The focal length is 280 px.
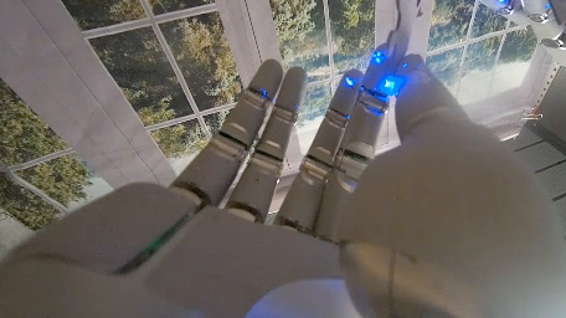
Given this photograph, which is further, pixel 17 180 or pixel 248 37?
pixel 17 180

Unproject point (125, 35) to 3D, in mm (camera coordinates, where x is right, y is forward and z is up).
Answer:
(-276, 561, 207)

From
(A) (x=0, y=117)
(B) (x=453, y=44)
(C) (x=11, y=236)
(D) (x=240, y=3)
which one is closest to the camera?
(D) (x=240, y=3)

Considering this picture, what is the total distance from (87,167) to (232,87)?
0.370 metres

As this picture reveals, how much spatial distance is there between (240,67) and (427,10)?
18.11 inches

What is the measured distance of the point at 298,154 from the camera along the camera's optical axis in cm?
81.3

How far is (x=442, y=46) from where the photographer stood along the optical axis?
2.240 ft

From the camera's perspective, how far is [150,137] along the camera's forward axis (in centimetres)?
69.8

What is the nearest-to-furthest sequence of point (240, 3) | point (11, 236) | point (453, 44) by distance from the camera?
point (240, 3) → point (453, 44) → point (11, 236)

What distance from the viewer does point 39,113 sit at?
0.622m

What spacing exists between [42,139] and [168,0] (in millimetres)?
376

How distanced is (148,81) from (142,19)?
113mm

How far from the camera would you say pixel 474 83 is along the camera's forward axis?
2.541ft

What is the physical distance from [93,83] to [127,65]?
73 millimetres

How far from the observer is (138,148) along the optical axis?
71.0 cm

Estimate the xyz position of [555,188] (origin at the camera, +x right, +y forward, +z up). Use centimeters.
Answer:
(171.3, 148.4, -17.1)

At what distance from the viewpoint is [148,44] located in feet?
1.892

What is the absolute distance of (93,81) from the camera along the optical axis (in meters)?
0.602

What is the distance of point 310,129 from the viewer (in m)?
0.767

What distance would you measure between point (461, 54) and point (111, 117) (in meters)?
0.870

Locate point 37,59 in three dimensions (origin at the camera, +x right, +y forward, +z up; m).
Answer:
(-0.415, 0.563, 0.160)

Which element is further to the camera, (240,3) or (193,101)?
(193,101)
